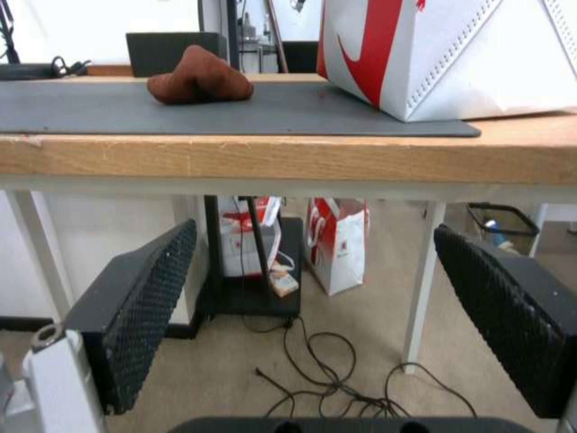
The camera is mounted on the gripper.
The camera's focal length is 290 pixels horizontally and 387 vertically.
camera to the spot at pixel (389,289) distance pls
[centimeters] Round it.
That's 134 centimeters.

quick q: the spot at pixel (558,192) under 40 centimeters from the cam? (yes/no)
yes

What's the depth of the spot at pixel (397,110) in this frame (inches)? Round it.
Somewhere near 12 inches.

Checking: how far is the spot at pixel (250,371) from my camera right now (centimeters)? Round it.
It's roughly 104 centimeters from the lens.

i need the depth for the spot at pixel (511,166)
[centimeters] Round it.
Depth: 24 centimeters.

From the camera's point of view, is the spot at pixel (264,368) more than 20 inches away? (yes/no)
yes

